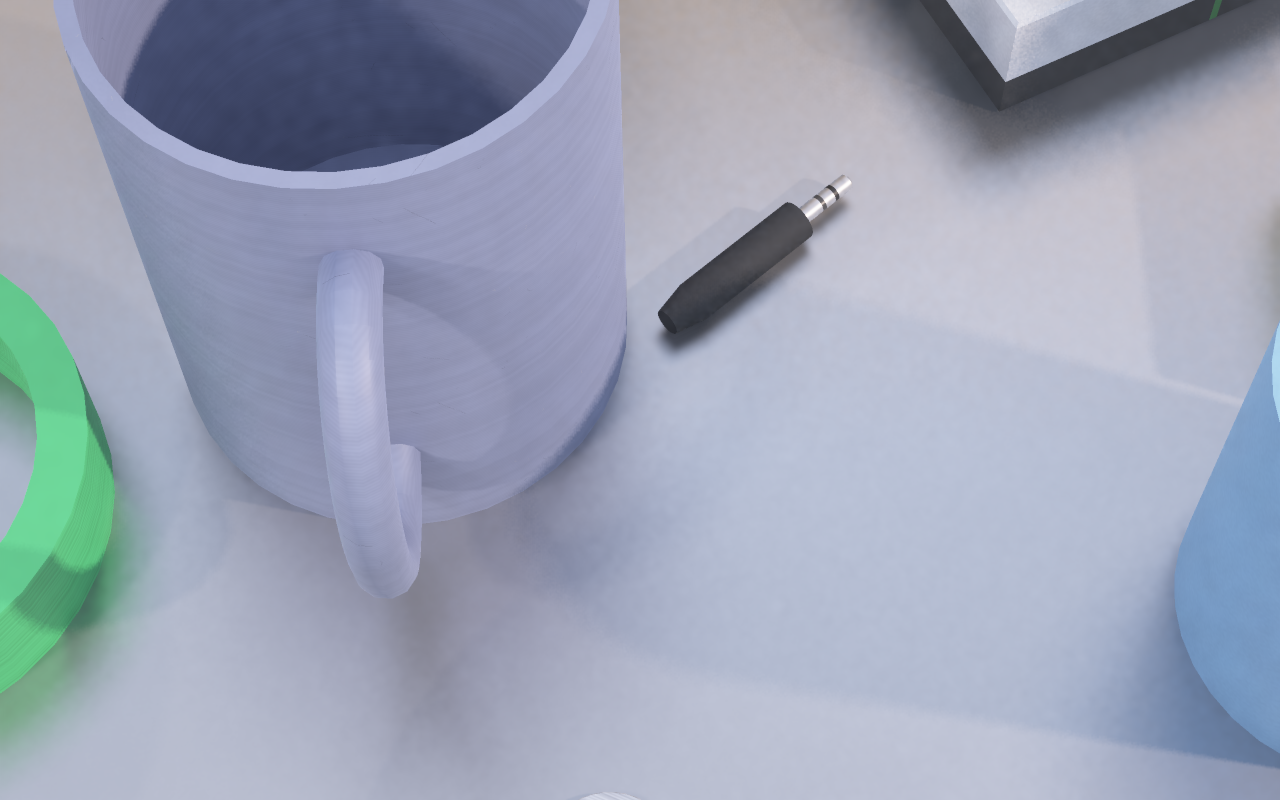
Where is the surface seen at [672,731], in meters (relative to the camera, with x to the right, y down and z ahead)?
(0.006, 0.059, 0.422)

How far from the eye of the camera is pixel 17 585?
1.346 ft

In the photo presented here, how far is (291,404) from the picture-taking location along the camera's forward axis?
0.405 metres

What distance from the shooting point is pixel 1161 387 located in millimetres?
455

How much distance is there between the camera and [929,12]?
49.7 centimetres

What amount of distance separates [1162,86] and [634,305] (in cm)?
12.2

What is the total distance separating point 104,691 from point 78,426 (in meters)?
0.048

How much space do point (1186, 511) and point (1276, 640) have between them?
0.178ft

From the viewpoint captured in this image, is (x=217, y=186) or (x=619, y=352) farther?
(x=619, y=352)

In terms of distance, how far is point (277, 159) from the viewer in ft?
1.534

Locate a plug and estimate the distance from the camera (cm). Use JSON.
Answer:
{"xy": [746, 259], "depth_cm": 46.0}

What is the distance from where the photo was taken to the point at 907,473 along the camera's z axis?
446 mm

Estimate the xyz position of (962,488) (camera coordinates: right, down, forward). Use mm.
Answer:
(61, 17, 445)

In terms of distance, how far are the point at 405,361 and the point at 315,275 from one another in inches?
1.19

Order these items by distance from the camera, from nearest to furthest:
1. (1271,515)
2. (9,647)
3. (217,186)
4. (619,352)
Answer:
(217,186) < (1271,515) < (9,647) < (619,352)

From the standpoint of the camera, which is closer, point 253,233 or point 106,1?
point 253,233

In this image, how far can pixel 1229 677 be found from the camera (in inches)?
16.31

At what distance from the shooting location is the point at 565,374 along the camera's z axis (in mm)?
422
